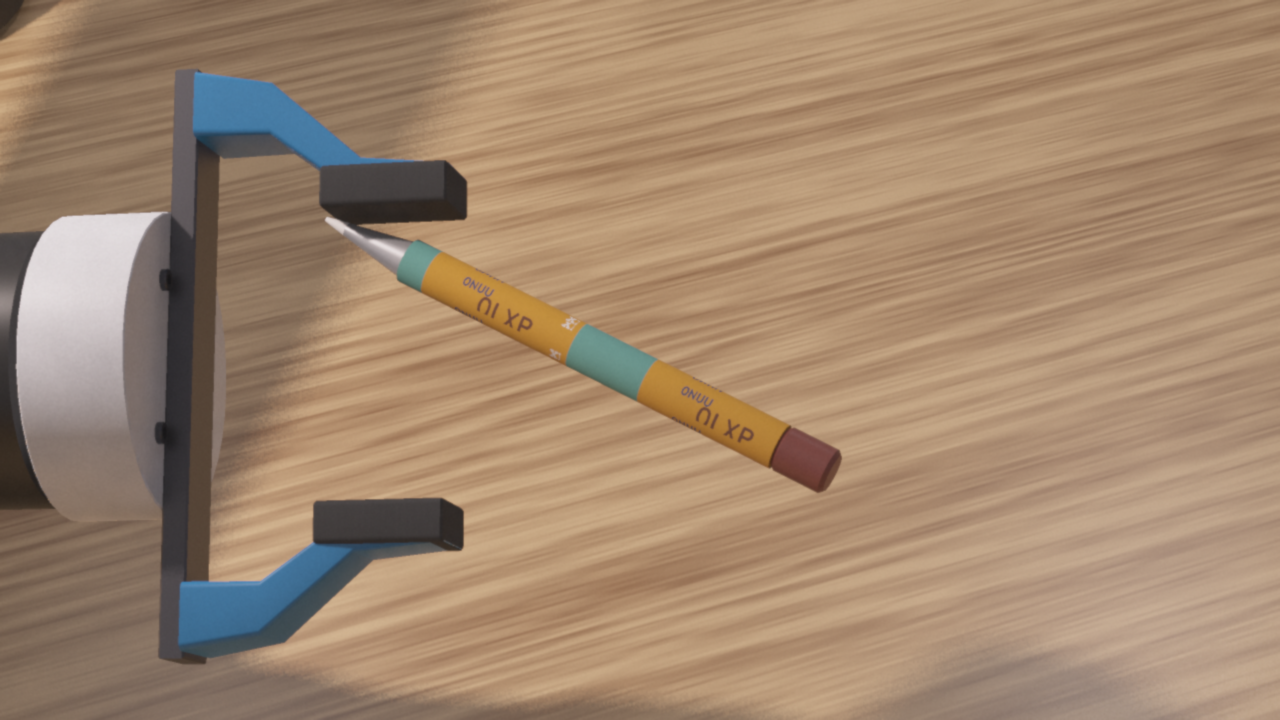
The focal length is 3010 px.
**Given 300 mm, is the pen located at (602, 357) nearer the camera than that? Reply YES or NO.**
NO

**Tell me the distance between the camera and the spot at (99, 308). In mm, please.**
638

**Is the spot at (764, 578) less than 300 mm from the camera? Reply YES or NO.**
NO

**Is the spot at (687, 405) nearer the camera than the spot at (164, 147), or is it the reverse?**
spot at (687, 405)

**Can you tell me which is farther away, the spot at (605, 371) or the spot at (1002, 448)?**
spot at (1002, 448)

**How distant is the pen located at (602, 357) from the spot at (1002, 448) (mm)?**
224

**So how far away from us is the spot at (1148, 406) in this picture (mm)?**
853

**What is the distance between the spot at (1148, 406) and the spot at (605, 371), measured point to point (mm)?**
258

